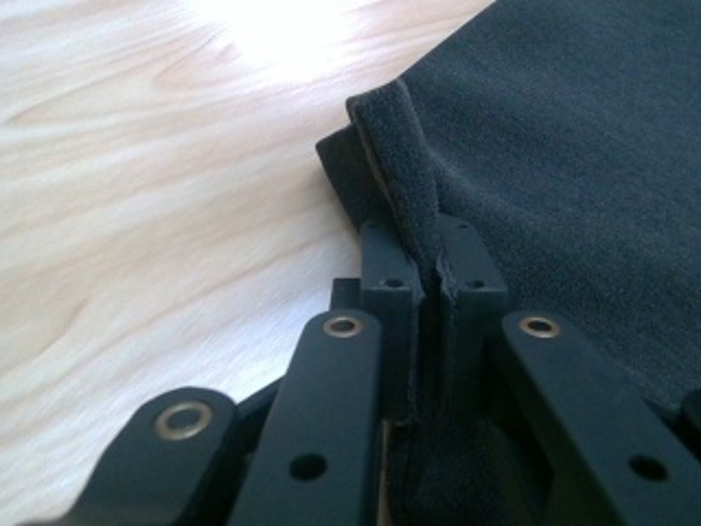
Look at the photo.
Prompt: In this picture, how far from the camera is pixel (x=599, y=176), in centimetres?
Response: The distance from the camera to pixel (x=599, y=176) comes out to 13.5 centimetres.

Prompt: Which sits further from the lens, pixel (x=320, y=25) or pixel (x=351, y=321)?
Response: Of pixel (x=351, y=321) and pixel (x=320, y=25), the one sitting further away is pixel (x=320, y=25).

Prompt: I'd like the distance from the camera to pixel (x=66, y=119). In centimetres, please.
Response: The z-distance from the camera to pixel (x=66, y=119) is 14.5 centimetres.

